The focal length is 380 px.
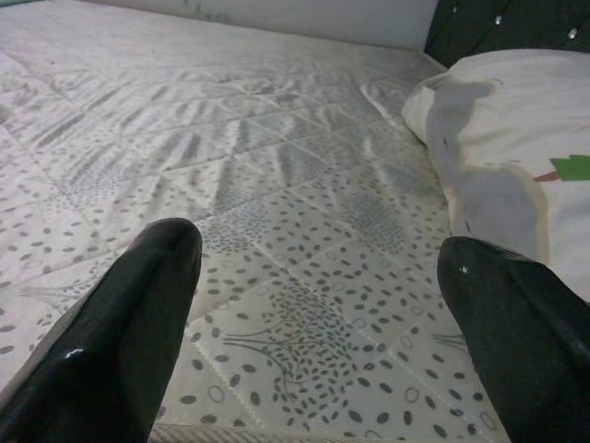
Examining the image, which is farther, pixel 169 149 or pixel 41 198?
pixel 169 149

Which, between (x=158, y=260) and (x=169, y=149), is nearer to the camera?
(x=158, y=260)

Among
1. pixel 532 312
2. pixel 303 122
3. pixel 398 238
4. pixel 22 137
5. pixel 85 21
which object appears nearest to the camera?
pixel 532 312

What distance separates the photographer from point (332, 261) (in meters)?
0.339

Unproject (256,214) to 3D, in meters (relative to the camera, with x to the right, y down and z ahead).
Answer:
(-0.042, -0.007, 0.382)

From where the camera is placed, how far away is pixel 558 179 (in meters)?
0.284

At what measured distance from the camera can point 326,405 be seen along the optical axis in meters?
0.230

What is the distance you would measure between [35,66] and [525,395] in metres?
0.819

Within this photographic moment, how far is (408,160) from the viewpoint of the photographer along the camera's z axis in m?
0.566

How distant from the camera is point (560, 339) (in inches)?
2.41

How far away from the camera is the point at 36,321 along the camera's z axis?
24.7 centimetres

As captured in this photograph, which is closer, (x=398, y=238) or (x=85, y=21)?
(x=398, y=238)

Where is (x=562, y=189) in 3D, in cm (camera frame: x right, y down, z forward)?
(19.3, -2.4, 27.5)

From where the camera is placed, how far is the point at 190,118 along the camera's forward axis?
0.560 metres

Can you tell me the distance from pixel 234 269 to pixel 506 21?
92.7 cm

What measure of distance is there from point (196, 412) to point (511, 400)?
0.189 meters

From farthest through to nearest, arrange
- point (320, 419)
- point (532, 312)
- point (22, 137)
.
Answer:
point (22, 137), point (320, 419), point (532, 312)

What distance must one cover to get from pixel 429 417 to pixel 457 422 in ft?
0.060

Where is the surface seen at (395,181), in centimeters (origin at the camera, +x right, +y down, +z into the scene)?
(12.9, -5.3, 49.9)

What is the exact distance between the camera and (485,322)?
0.081 meters

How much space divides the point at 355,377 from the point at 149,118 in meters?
0.457

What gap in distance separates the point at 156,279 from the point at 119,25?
3.874 ft

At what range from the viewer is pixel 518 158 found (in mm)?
328
